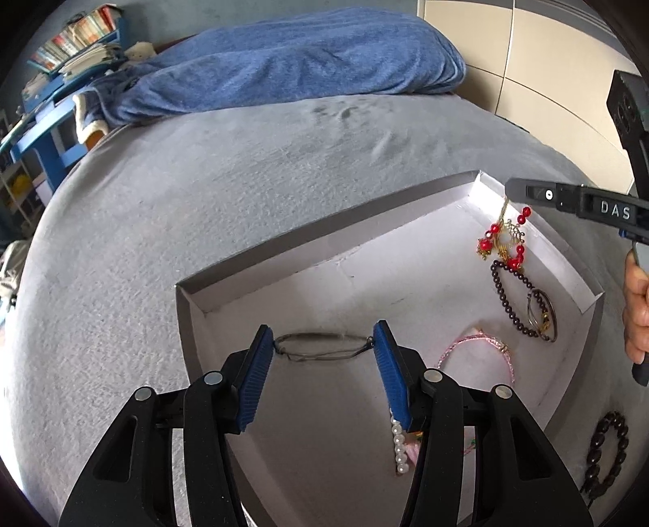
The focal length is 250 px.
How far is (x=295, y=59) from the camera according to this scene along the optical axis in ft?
1.808

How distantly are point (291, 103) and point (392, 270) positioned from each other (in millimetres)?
592

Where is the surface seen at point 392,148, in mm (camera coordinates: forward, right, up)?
(329, 98, 176)

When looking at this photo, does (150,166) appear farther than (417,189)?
Yes

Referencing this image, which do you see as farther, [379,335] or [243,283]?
[243,283]

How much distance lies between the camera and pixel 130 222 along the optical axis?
0.222 meters

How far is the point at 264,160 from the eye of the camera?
0.968 ft

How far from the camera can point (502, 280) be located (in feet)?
0.547

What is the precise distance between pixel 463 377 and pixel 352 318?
0.262 feet

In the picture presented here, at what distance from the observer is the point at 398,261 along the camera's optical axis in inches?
7.07

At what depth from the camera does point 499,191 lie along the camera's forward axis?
0.201m

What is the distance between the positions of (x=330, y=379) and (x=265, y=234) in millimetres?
131

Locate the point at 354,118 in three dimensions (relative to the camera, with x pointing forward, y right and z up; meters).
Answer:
(0.411, 0.056, 0.283)

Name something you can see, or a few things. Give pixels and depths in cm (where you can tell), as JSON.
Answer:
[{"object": "blue blanket", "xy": [292, 61], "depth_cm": 55.1}, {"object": "pearl string", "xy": [400, 448]}, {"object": "dark bead bracelet", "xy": [509, 300]}, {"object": "pink bracelet", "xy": [476, 353]}, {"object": "thin wire bangle", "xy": [323, 347]}, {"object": "white tray", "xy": [195, 320], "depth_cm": 12.9}]

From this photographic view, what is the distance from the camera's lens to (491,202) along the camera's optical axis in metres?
0.214

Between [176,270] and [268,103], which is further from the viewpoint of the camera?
[268,103]

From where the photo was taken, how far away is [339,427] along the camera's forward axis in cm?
11.0

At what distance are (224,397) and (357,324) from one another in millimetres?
96
